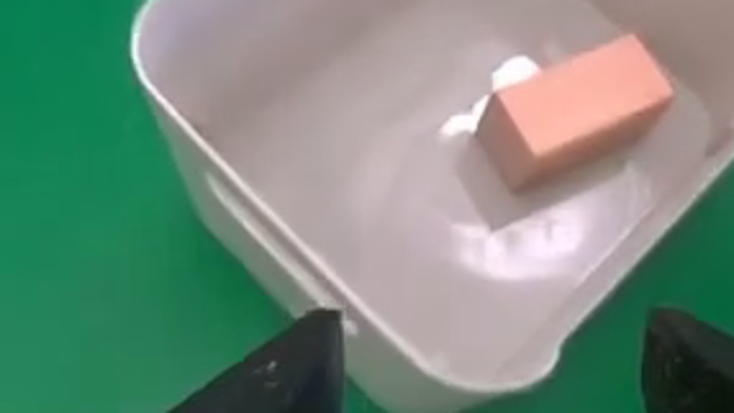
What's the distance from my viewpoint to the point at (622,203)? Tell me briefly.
The point at (622,203) is at a depth of 302 millimetres.
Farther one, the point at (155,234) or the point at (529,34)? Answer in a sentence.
Of the two, the point at (155,234) and the point at (529,34), the farther is the point at (529,34).
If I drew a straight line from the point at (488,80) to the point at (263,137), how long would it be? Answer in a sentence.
The direct distance between the point at (488,80) and the point at (263,137) works out to 90 millimetres.
